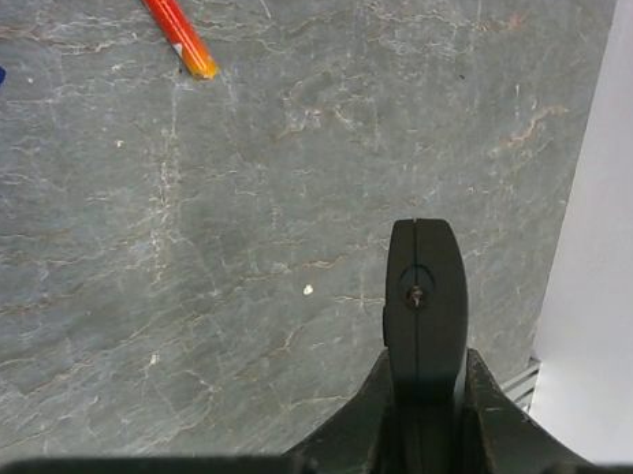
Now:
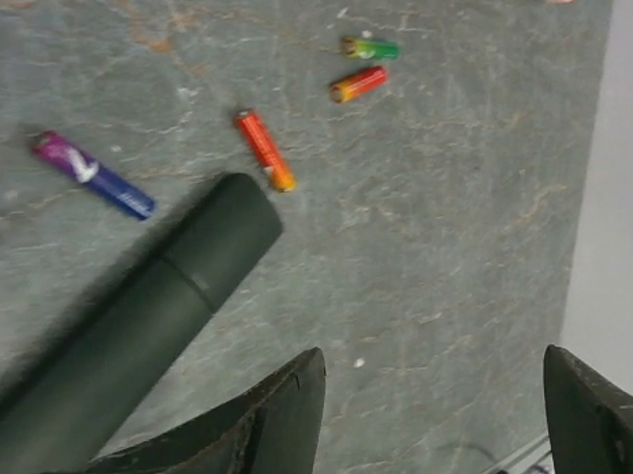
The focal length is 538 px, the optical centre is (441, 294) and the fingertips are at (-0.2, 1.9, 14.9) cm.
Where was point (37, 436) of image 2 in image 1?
out of view
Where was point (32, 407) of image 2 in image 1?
out of view
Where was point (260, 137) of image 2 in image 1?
[166, 2]
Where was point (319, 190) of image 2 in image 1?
[254, 82]
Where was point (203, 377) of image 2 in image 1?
[99, 299]
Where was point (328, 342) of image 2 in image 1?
[268, 265]
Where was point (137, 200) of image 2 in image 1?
out of view
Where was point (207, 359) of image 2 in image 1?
[103, 277]
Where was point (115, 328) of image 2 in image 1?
out of view
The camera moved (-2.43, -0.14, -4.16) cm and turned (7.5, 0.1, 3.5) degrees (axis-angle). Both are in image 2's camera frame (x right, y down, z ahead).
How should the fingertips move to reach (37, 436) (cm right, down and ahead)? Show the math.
Same point in image 1: out of view, so can't triangulate
Depth: about 18.4 cm
Right of the camera: about -14.0 cm
Down from the camera: about 4.9 cm
From the fingertips = (right, down, depth) - fingertips = (-14.0, 4.9, 18.4) - (-0.2, 1.9, 14.9) = (-13.8, 3.0, 3.5) cm
Between the fingers? no
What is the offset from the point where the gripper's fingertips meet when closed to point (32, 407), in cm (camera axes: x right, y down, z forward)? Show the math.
Same point in image 1: out of view, so can't triangulate
Depth: about 18.3 cm
Right of the camera: about -14.1 cm
Down from the camera: about 3.9 cm
From the fingertips = (right, down, depth) - fingertips = (-14.1, 3.9, 18.3) - (-0.2, 1.9, 14.9) = (-13.9, 2.0, 3.4) cm
Between the fingers? no
